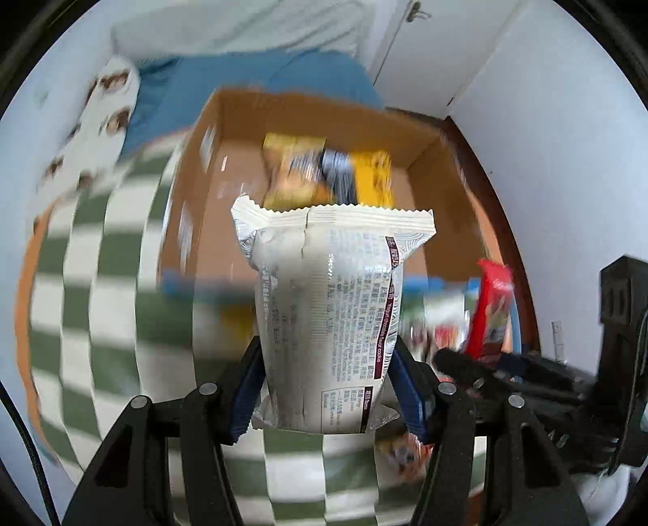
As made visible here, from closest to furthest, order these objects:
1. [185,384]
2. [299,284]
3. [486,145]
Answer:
[299,284]
[185,384]
[486,145]

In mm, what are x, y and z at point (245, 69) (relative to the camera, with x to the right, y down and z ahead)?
(-389, -995, 872)

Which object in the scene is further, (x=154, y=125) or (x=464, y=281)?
(x=154, y=125)

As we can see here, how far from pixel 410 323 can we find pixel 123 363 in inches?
15.24

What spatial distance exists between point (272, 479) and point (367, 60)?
2.01m

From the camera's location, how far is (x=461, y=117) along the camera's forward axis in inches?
64.91

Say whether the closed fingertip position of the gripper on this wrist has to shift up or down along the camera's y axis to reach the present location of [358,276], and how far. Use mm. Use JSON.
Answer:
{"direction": "up", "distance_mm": 33}

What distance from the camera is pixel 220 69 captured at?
0.84m

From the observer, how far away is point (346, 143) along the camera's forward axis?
1.121ft

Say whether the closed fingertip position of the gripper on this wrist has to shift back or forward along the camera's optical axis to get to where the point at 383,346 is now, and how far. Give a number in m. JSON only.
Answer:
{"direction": "back", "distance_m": 0.044}

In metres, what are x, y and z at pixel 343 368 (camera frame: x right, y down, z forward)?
(0.007, 0.036, 0.087)

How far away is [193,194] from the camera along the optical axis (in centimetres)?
23.2

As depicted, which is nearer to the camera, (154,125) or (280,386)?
(280,386)

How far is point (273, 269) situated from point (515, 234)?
6.608 ft

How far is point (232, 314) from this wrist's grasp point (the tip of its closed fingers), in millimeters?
172

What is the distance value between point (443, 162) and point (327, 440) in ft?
1.37

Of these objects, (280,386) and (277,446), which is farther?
(277,446)

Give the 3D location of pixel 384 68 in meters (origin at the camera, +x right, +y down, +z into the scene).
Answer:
(0.438, -1.466, 1.305)

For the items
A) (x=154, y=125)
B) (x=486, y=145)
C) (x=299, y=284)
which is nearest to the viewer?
(x=299, y=284)

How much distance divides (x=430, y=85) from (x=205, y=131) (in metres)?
2.07

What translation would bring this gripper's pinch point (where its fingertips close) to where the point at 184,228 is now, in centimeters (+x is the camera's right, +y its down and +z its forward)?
(-13.8, -7.7, 8.3)

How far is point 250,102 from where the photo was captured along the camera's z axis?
258mm

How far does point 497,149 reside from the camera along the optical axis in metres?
1.41

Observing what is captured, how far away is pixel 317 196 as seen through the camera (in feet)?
0.97

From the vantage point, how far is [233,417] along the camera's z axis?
0.07 meters

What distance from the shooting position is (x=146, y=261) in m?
0.24

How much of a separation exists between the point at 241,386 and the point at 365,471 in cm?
32.8
